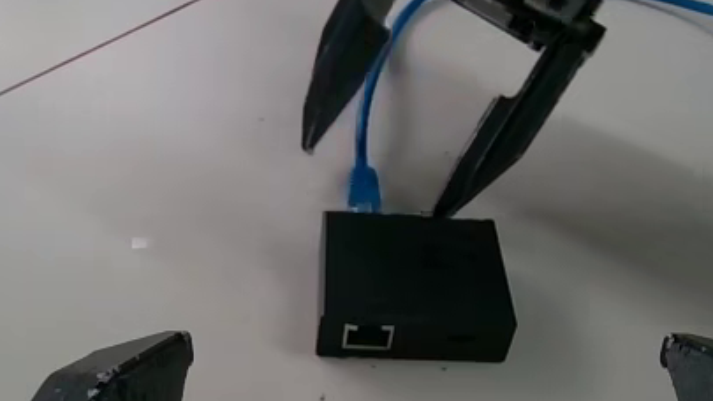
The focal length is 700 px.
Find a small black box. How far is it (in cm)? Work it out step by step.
Location: (412, 287)
Endpoints: (323, 283), (509, 291)
Apparent span = sqrt((509 - 323)**2 + (291 - 283)**2) = 186 px
True span ~ 5.4 cm
Depth = focal length * true span / apparent span = 700 * 5.4 / 186 = 20.3 cm
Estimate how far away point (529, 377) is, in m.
0.200
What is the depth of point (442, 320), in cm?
19.3
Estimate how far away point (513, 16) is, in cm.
21.1
